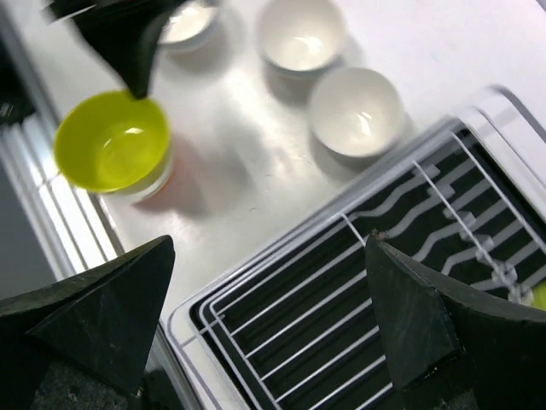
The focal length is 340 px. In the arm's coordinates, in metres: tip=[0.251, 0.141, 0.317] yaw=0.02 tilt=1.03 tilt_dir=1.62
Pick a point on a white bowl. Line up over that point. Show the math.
White bowl: at (357, 114)
Going straight down, the gripper lands at: (287, 252)
Offset right in the image ≈ 0.093 m
Offset up in the image ≈ 0.184 m
Image right, in the arm's axes = (cos(yaw), sin(yaw)) = (cos(0.02), sin(0.02)) = (1.000, 0.020)
Image up, in the arm's axes = (-sin(yaw), cos(yaw)) = (-0.020, 1.000)
Move = offset right × image right + offset up × image up = 0.093 × (1.000, 0.020) + 0.184 × (-0.020, 1.000) = (0.089, 0.186) m
Target = tip + move = (0.251, 0.141) + (0.089, 0.186) = (0.340, 0.327) m
Length of the move = √(0.089² + 0.186²) = 0.206 m
Already lined up (within 0.02 m)? 0.206 ≥ 0.02, so no
